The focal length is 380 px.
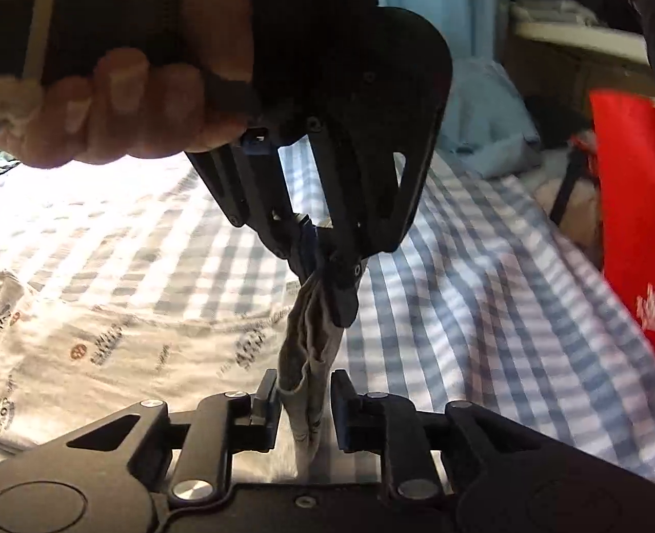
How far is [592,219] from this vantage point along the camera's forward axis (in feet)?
1.985

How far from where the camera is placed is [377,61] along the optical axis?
0.104 meters

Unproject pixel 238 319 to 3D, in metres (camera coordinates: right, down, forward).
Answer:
(-0.075, 0.045, 0.316)

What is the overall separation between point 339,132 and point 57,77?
0.290 feet

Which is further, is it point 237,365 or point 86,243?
point 86,243

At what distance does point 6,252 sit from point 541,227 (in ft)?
2.448

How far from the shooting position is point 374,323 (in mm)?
337

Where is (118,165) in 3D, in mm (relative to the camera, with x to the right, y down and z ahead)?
(-414, -208, 668)

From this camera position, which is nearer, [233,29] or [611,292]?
[233,29]

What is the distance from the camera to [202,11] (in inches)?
3.12

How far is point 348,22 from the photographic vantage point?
0.100 metres

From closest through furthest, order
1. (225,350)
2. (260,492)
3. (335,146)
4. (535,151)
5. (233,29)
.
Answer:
(260,492)
(233,29)
(335,146)
(225,350)
(535,151)

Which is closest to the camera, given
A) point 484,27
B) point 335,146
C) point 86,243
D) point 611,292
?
point 335,146

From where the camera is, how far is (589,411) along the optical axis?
25.4 cm

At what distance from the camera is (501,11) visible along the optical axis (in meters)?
0.835

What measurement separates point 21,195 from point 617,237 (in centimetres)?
94.8

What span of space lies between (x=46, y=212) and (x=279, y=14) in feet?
1.930

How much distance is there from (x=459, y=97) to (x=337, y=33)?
35.38 inches

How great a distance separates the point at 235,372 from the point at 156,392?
6.2 cm

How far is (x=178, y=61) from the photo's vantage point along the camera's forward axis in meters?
0.085

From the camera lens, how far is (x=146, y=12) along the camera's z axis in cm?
7.3

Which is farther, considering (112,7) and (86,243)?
(86,243)

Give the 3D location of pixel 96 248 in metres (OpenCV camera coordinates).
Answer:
(-0.286, -0.026, 0.416)
